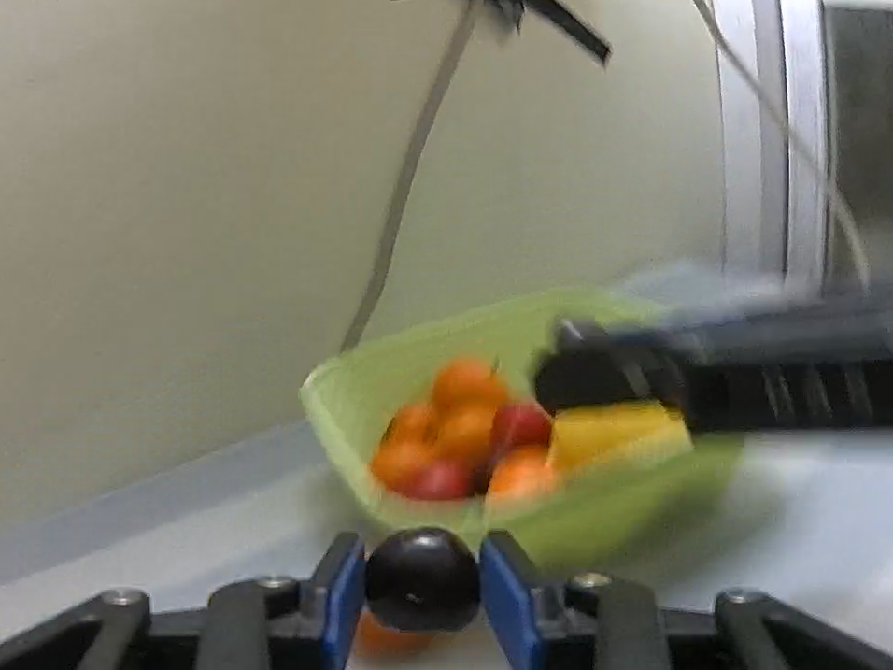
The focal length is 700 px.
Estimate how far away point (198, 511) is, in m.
0.35
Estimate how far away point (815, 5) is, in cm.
48.7
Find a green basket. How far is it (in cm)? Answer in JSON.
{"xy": [356, 400], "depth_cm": 35.8}
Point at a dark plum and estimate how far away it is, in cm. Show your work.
Pixel: (421, 579)
Opposite edges: (422, 528), (422, 633)
Apparent size = 633 − 528 = 105 px
True size ≈ 2.3 cm
Depth = focal length × true size ÷ apparent size = 700 × 2.3 ÷ 105 = 15.3 cm
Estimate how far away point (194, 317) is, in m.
0.39
